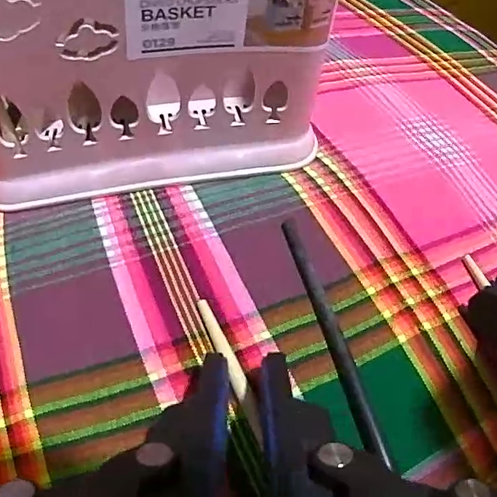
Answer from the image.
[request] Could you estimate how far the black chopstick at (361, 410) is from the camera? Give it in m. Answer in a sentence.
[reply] It's 0.122 m away.
